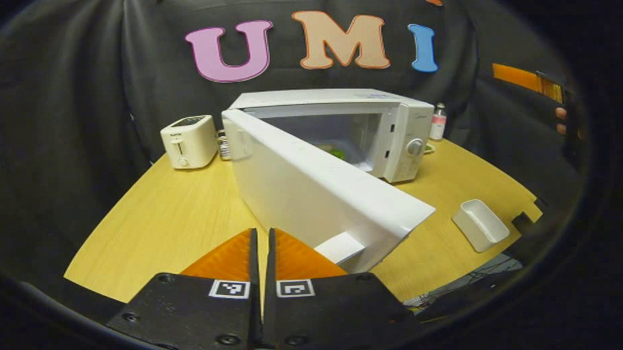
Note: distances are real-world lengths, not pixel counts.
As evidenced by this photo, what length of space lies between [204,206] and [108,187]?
0.510 metres

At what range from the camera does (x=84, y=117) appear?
35.6cm

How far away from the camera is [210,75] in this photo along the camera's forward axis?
0.596 metres

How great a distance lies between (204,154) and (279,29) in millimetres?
521

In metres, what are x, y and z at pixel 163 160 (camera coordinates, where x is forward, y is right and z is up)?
(0.622, -0.510, 0.046)

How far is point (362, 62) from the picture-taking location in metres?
0.653

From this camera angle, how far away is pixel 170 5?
383 mm

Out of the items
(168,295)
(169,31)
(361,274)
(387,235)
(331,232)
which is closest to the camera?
(168,295)

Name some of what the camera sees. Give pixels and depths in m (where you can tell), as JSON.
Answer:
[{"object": "small bottle", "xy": [438, 121], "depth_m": 0.673}, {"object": "white toaster", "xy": [188, 141], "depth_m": 0.515}, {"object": "white microwave", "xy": [335, 101], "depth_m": 0.368}, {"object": "small white tray", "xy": [480, 224]}, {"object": "food", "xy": [335, 151]}]

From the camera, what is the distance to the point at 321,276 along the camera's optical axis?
0.097m

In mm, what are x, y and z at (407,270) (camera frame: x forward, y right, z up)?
(285, 158, -171)

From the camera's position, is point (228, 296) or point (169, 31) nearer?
point (228, 296)

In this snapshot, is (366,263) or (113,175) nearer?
(366,263)

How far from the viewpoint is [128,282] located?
0.676 ft

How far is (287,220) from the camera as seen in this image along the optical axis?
25.0cm

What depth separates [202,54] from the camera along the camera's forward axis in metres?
0.543

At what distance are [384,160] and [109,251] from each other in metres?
0.612

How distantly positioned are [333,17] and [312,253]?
0.775 metres
